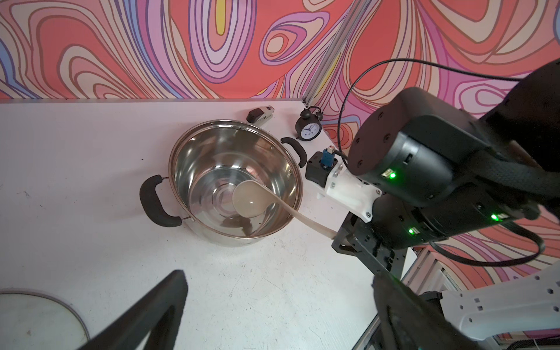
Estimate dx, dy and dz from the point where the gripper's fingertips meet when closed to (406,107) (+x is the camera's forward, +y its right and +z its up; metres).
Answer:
(0.033, 0.082, 0.090)

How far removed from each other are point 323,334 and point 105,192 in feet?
1.621

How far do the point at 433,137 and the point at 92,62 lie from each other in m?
0.644

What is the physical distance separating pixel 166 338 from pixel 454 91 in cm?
74.8

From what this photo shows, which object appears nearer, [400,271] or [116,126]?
[400,271]

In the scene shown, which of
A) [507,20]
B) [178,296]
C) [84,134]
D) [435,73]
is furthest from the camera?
[435,73]

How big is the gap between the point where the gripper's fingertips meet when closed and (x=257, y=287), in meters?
0.338

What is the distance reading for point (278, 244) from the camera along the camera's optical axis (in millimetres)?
455

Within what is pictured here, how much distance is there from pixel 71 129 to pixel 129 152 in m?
0.113

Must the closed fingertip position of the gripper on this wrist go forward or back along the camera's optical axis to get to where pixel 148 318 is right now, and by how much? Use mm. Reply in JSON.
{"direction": "back", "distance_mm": 25}

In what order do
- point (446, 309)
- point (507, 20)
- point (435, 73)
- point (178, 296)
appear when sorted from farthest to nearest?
1. point (435, 73)
2. point (507, 20)
3. point (446, 309)
4. point (178, 296)

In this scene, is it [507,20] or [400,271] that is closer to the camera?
[400,271]

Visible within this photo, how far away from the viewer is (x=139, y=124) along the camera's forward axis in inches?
18.98

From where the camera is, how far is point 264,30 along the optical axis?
0.602m

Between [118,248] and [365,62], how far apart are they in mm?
852

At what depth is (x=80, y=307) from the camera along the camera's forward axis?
0.279 metres

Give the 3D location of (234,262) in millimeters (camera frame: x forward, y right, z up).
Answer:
(395, -95, -170)

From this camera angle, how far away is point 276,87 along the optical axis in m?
0.798

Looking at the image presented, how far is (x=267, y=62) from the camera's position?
69.1 centimetres

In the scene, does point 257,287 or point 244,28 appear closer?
point 257,287

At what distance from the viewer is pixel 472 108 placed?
1.700 ft

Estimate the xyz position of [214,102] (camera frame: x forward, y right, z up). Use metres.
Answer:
(0.642, -0.218, 0.215)

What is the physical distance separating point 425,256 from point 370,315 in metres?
0.325

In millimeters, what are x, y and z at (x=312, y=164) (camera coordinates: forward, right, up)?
(242, 38, 8)

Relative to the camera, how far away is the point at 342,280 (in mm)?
472

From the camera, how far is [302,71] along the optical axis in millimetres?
812

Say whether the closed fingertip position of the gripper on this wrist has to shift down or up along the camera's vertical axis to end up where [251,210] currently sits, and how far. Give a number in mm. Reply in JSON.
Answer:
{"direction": "down", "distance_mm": 25}
